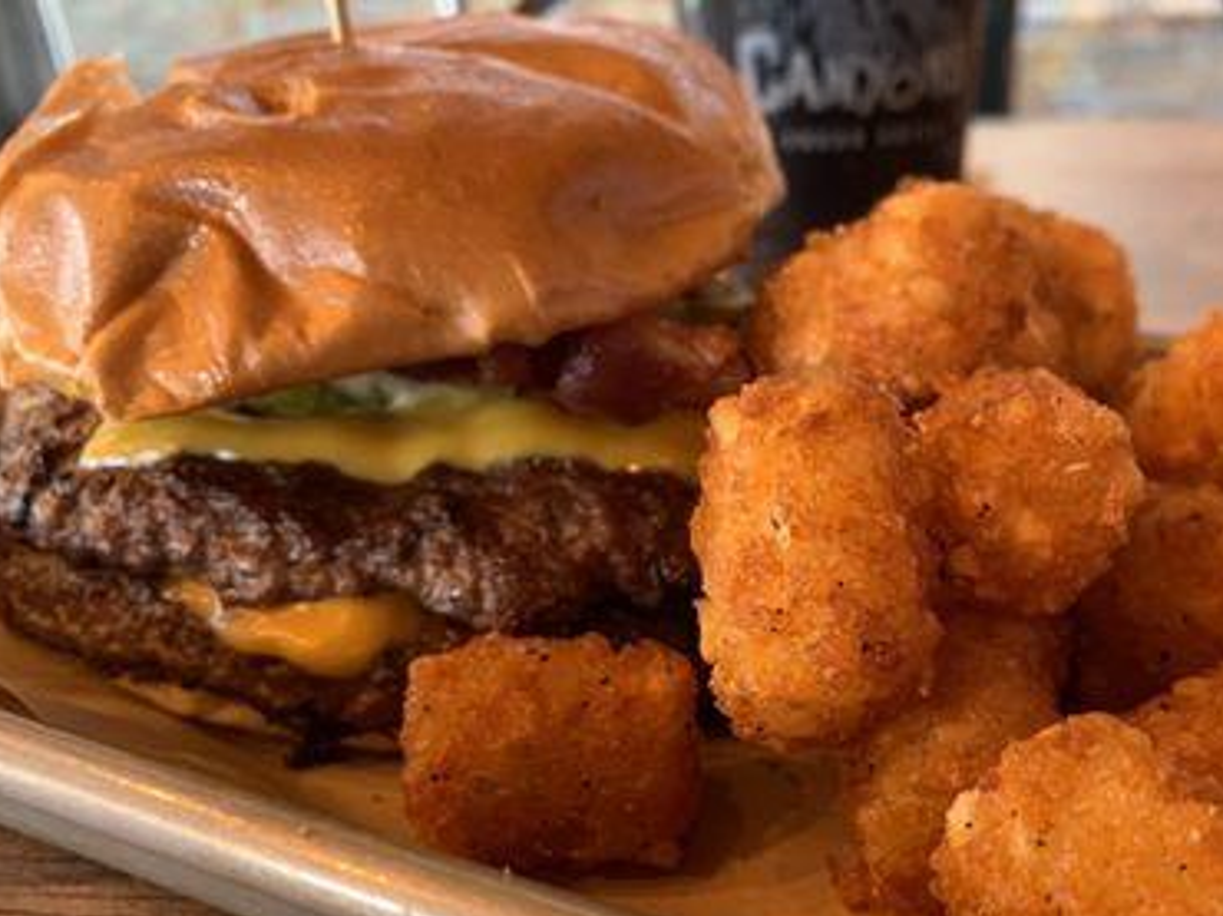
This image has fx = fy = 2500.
Input: How far is the sesame-free brioche bun located at (x=365, y=206) from me, looking through this camera, in centimeters? A rough figure will do. Reply in plain English.
Output: Approximately 31 cm.
Input: Estimate the distance from the camera to the cheeseburger located at (x=365, y=352). Answer in centimeters. A rough figure will do. Reply in plain English.
Output: Roughly 31 cm from the viewpoint.
